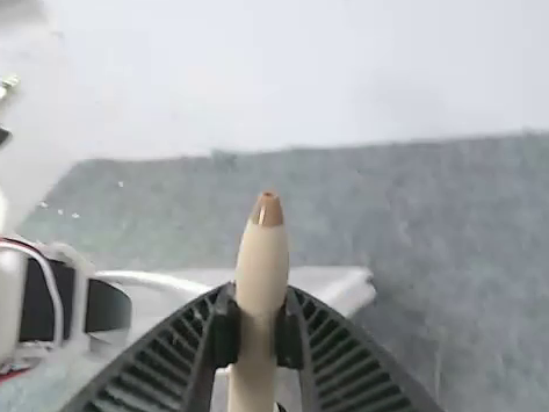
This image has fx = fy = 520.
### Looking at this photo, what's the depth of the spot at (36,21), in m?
Approximately 0.594 metres.

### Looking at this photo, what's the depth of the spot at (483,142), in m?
Approximately 0.464 metres.

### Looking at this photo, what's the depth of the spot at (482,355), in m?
Approximately 0.324 metres.

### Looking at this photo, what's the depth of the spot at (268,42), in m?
Approximately 0.499 metres.

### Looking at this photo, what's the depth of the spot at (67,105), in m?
Approximately 0.685 metres.

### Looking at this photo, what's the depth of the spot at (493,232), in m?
Approximately 0.389 metres.

